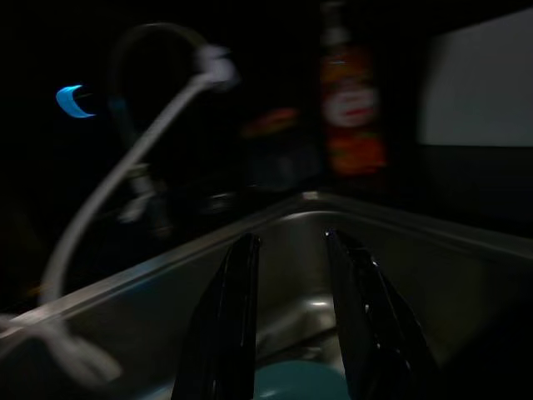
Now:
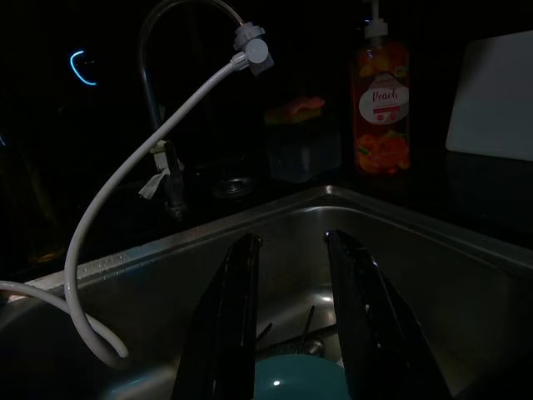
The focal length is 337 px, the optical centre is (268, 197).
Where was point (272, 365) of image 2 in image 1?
[271, 373]
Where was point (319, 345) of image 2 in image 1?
[317, 350]
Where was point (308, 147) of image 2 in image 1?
[286, 156]
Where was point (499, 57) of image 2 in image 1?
[459, 51]
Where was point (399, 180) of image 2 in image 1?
[377, 179]
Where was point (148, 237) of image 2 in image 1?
[137, 259]
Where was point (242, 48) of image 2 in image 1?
[206, 69]
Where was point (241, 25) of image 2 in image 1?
[201, 47]
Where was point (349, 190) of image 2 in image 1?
[330, 193]
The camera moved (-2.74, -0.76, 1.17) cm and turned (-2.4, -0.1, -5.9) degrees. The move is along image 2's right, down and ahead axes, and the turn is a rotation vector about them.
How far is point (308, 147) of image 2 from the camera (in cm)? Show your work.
In image 1: (286, 156)
Lens distortion: small
Without the rotation = (286, 156) rotated by (2.4, 0.1, 5.9) degrees = (292, 144)
Parallax in x = 292 - 308 = -16 px
Pixels from centre = 292 - 268 = 24 px
Depth = (focal length * move right - pixels from centre * move ahead) / parallax = (337 * (-2.74) - 24 * 1.17) / (-16) = (-923.38 - 28.08) / (-16) = -951.46 / (-16) = 59.5 cm
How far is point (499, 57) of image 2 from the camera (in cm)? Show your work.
In image 1: (459, 51)
Lens distortion: small
Without the rotation = (459, 51) rotated by (2.4, 0.1, 5.9) degrees = (478, 55)
Parallax in x = 478 - 499 = -21 px
Pixels from centre = 478 - 268 = 210 px
Depth = (focal length * move right - pixels from centre * move ahead) / parallax = (337 * (-2.74) - 210 * 1.17) / (-21) = (-923.38 - 245.7) / (-21) = -1169.08 / (-21) = 55.7 cm
